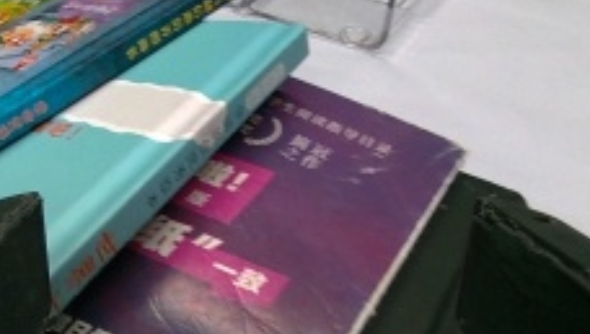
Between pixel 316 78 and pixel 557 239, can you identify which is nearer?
pixel 557 239

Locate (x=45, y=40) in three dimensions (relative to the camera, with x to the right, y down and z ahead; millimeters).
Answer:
(-83, -43, 181)

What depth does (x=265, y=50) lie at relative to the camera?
0.536ft

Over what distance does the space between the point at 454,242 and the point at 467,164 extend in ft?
0.28

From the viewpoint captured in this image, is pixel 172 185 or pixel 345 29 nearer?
pixel 172 185

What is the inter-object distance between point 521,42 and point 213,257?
0.23 m

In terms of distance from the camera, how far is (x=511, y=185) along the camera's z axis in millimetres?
231

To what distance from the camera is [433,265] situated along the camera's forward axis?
15.0 cm

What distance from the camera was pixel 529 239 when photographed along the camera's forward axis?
85mm

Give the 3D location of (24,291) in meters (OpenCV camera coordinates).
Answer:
(-0.039, 0.018, 0.075)

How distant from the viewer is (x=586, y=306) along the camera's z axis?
0.243ft

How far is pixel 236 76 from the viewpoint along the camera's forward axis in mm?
154

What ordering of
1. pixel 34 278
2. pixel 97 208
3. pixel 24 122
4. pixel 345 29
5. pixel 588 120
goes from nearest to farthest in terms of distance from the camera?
1. pixel 34 278
2. pixel 97 208
3. pixel 24 122
4. pixel 588 120
5. pixel 345 29

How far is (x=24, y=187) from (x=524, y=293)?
0.11m

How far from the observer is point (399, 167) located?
0.17m

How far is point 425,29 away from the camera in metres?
0.31

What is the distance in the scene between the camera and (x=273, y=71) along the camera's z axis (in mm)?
161

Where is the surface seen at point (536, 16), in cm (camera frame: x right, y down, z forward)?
(12.6, -7.8, 32.7)

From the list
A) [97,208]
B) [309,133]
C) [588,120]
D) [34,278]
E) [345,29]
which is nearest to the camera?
[34,278]

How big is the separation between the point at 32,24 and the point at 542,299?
0.18 meters

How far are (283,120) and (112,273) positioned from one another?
7.2cm

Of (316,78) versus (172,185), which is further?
(316,78)
